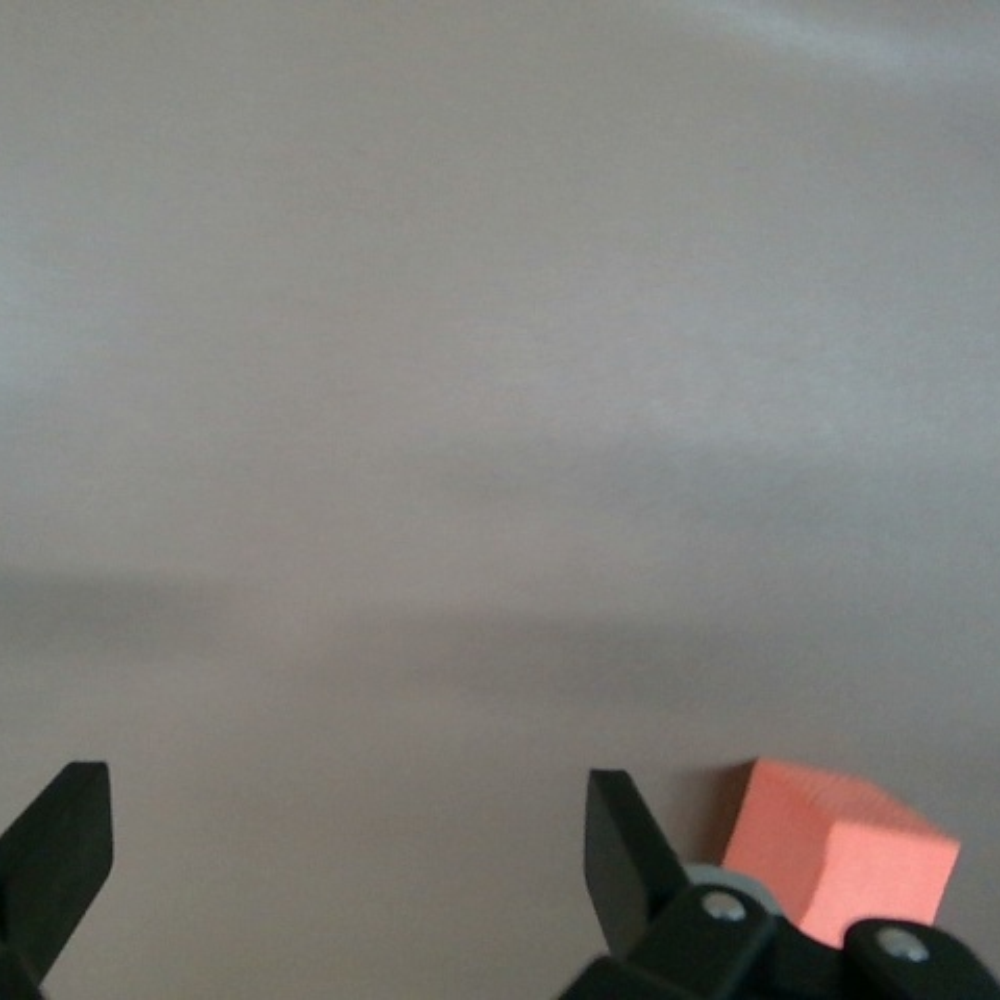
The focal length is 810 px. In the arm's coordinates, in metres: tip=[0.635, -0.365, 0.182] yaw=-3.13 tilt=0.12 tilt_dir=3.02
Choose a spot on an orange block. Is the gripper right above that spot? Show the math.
Orange block: at (844, 855)
Spot straight below the gripper: (327, 610)
Error right in the picture ~ 0.203 m
Error up in the picture ~ -0.098 m
Picture right, in the arm's axes = (cos(yaw), sin(yaw)) = (cos(-3.13), sin(-3.13)) = (-1.000, -0.012)
Picture up, in the arm's axes = (-sin(yaw), cos(yaw)) = (0.012, -1.000)
Move = error right * picture right + error up * picture up = 0.203 * (-1.000, -0.012) + (-0.098) * (0.012, -1.000) = (-0.204, 0.096) m
New position = tip + move = (0.635, -0.365) + (-0.204, 0.096) = (0.431, -0.269) m
Length of the move = sqrt((-0.204)**2 + 0.096**2) = 0.225 m
Lined up (within 0.02 m)? 0.225 >= 0.02, so no
